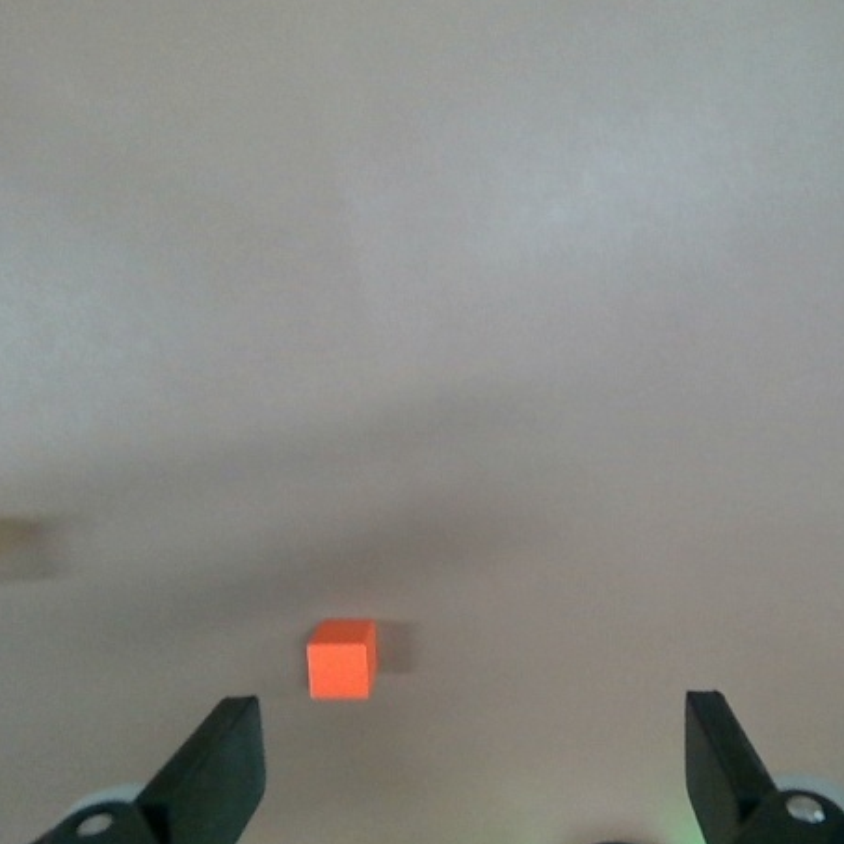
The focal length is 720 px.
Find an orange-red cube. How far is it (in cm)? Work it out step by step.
Position in the image: (341, 649)
Endpoints: (342, 619), (342, 698)
Apparent span = 698 - 619 = 79 px
True span ~ 6.6 cm
Depth = focal length * true span / apparent span = 720 * 6.6 / 79 = 60.2 cm
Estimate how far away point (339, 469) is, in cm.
62.0
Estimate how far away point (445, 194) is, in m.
0.57
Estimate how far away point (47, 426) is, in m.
0.61
